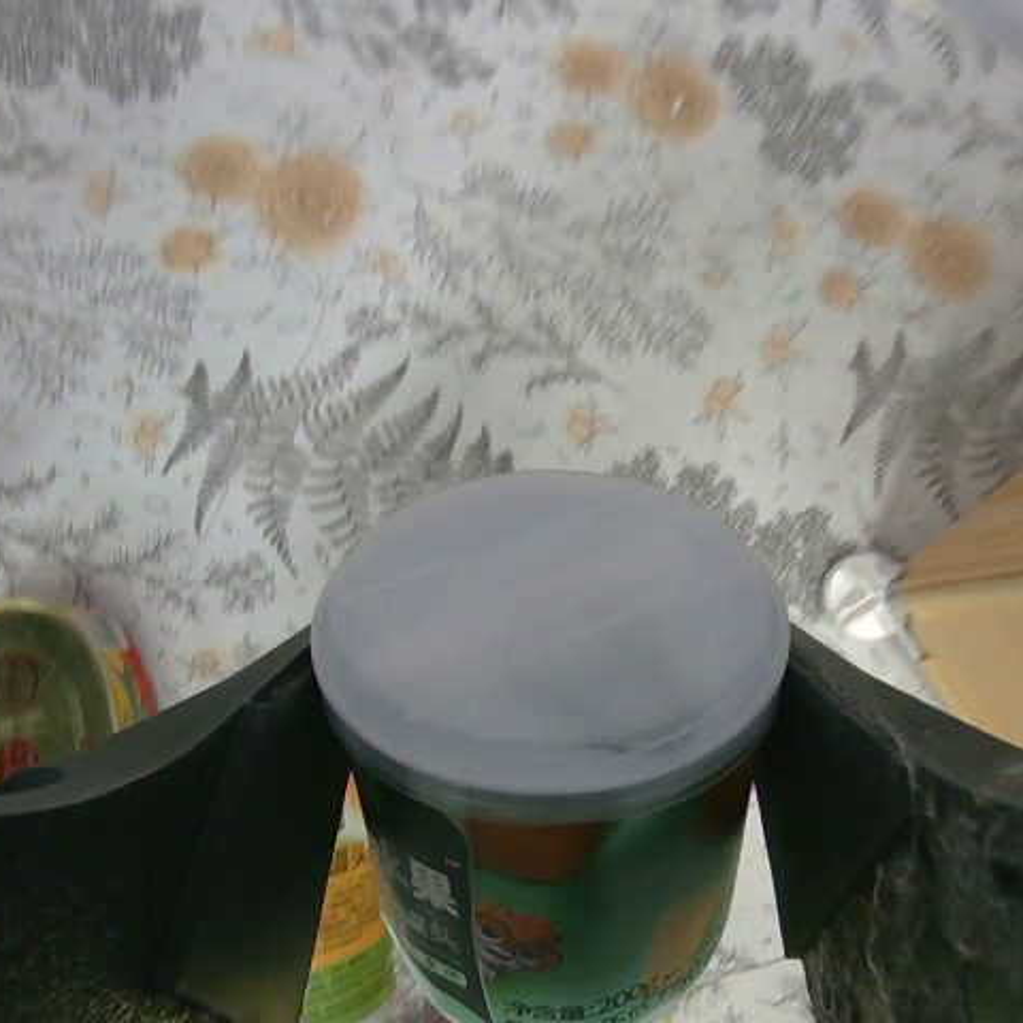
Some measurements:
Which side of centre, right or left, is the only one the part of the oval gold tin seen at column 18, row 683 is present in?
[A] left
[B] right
[A]
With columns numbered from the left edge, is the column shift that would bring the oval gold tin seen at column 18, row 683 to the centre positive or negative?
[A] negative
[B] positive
[B]
